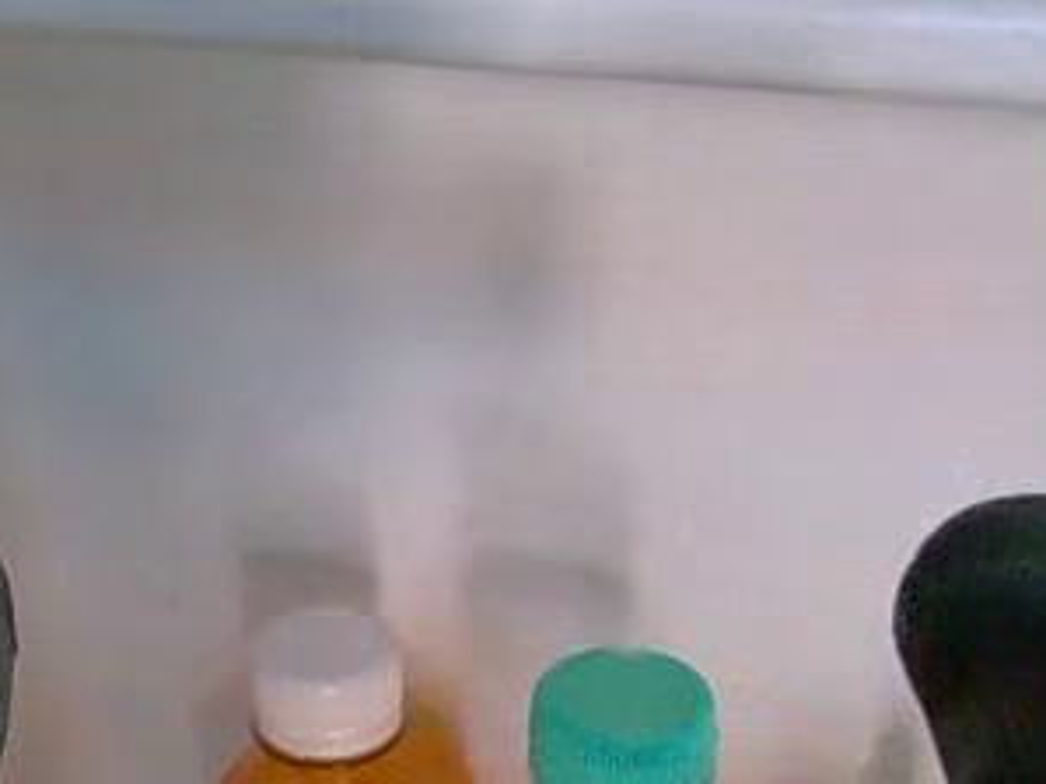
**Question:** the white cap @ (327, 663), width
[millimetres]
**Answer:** 25 millimetres

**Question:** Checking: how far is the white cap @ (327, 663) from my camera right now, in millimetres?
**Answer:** 236 millimetres

